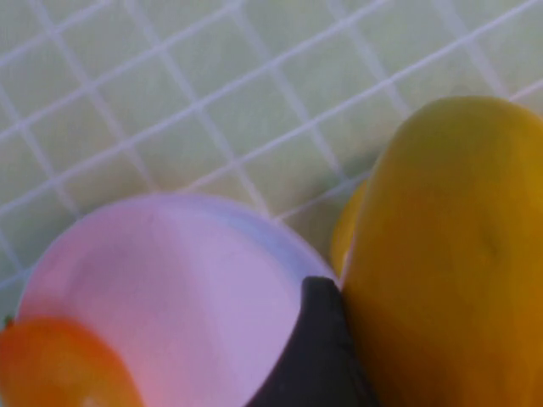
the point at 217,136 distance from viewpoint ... 0.285 meters
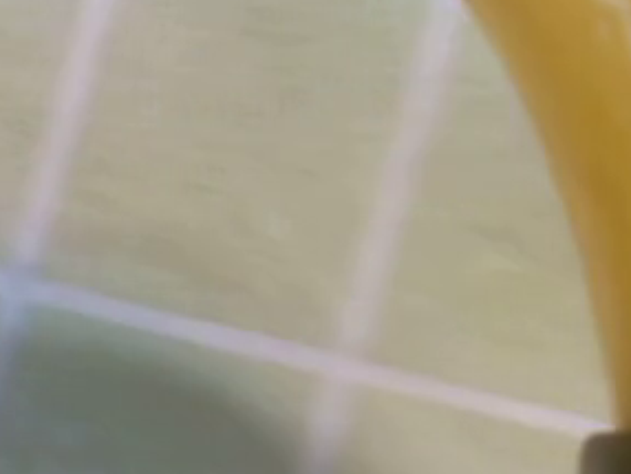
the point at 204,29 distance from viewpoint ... 0.167 meters
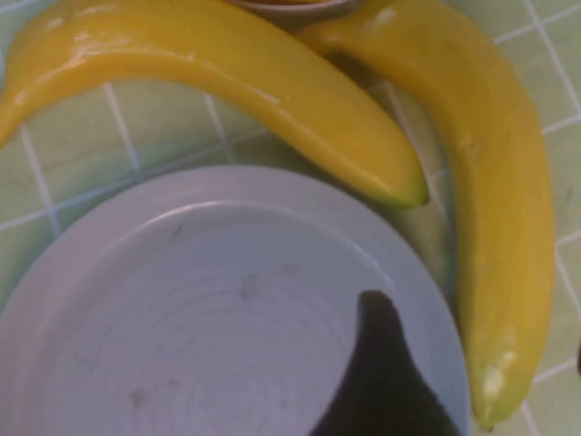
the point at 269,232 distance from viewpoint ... 0.238 meters
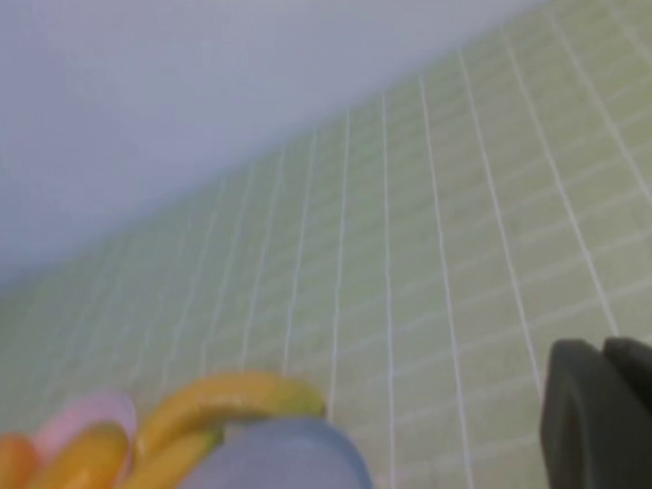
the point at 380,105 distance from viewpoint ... 0.775 meters
